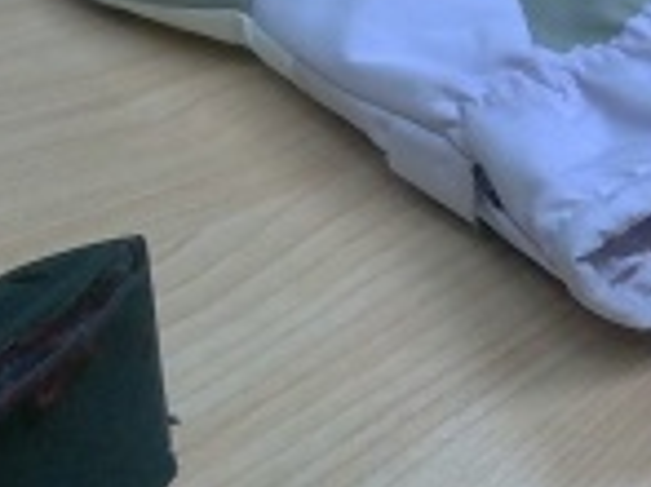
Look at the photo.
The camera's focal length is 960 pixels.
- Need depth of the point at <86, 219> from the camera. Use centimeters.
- About 22.6 centimeters.
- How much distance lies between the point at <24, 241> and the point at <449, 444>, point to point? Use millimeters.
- About 107 millimeters.
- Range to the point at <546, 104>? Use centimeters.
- About 18.6 centimeters.
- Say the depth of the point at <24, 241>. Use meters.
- About 0.222 meters.
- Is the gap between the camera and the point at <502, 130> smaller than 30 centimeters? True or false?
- True.
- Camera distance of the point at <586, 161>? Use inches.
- About 6.8 inches.
